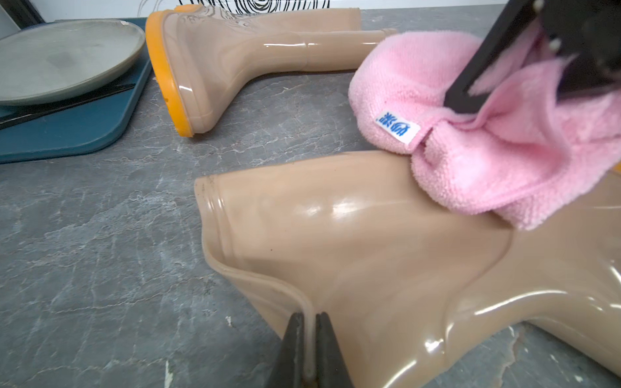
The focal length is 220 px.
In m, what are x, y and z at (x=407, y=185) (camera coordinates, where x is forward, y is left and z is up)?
(0.161, -0.071, 0.006)

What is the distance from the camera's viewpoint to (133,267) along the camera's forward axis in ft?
0.52

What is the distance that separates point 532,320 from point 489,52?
0.15 m

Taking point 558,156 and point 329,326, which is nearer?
point 329,326

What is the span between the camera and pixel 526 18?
0.377 ft

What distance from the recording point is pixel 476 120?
14.0cm

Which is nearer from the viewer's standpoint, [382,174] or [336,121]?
[382,174]

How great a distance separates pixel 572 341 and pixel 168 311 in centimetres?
24.8

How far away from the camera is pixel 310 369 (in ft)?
0.24

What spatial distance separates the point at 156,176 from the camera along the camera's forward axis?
206mm

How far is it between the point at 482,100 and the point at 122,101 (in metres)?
0.36

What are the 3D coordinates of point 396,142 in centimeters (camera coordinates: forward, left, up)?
(15.6, -6.1, 3.4)

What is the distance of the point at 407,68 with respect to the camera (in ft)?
0.56

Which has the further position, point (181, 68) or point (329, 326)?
point (181, 68)

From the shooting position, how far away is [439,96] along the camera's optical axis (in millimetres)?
160

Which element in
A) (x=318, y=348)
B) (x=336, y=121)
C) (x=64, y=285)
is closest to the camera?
(x=318, y=348)

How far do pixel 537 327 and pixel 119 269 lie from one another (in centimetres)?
28.4

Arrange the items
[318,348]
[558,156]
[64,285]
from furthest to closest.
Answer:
[64,285] > [558,156] > [318,348]

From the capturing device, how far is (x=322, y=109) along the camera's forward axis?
0.27 metres

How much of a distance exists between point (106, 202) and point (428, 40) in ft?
0.96

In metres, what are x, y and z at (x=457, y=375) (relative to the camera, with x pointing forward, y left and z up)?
(0.127, -0.085, -0.098)

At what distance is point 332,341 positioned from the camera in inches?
2.93

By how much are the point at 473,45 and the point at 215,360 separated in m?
0.26
